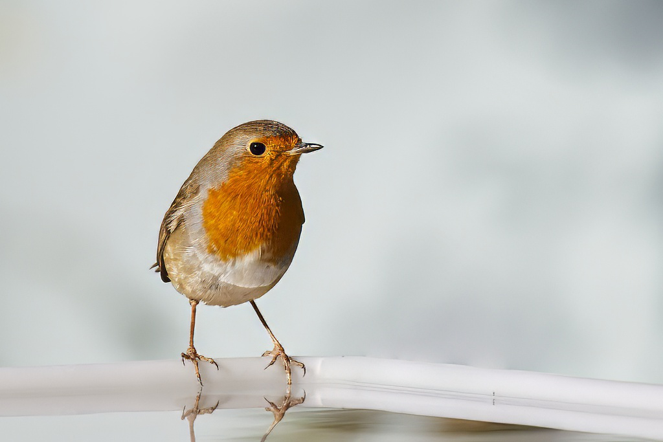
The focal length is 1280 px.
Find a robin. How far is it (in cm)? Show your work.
Location: (236, 225)
Opposite edges: (198, 380), (264, 120)
Apparent size = sqrt((264 - 198)**2 + (380 - 120)**2) = 268 px
Physical size ~ 12.0 cm
Distance = focal length * physical size / apparent size = 1280 * 12.0 / 268 = 57.3 cm
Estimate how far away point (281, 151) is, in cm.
56.3
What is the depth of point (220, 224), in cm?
56.7
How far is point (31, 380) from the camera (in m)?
0.539
